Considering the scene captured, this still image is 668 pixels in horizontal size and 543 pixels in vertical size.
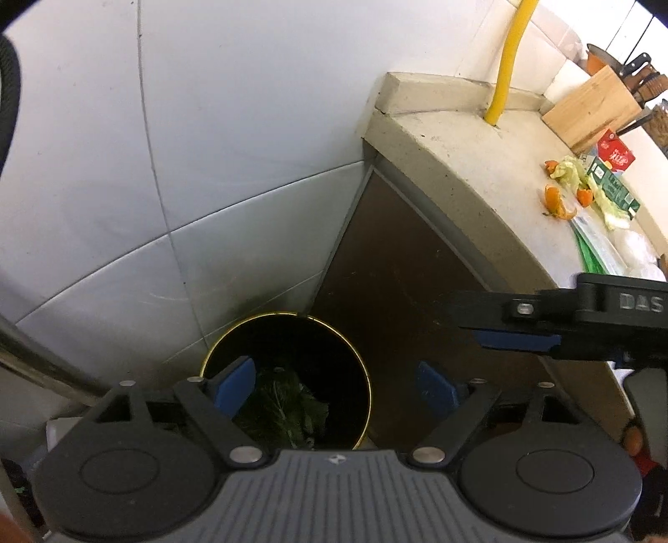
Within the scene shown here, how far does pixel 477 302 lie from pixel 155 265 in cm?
24.9

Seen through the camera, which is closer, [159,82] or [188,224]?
[159,82]

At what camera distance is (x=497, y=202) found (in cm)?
22.8

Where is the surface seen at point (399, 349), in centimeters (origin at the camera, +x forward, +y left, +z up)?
(45.8, -9.5, -9.3)

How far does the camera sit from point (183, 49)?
0.370 feet

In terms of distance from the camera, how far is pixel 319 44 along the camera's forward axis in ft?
0.531

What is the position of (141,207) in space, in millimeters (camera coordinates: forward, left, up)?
(183, 138, 57)

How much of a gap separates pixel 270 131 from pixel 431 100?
17.9 centimetres

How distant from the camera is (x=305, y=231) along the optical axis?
370 millimetres

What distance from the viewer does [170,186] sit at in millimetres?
188

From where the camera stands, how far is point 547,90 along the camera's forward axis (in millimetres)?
473

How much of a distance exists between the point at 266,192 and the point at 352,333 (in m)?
0.341

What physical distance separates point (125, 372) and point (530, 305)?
1.416ft

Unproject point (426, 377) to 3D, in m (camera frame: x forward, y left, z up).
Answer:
(0.125, -0.038, -0.038)

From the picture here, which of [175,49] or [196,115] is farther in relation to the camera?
[196,115]

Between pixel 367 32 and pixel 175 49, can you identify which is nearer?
pixel 175 49

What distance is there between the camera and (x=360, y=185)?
359 millimetres

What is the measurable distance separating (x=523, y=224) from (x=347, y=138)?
0.588 feet

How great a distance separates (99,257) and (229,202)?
0.119 metres

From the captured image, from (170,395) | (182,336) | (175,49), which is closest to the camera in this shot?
(170,395)

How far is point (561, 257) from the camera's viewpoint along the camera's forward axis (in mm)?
221

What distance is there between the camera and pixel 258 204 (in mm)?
272

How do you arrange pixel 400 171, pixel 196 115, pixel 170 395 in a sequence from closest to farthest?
pixel 170 395 → pixel 196 115 → pixel 400 171
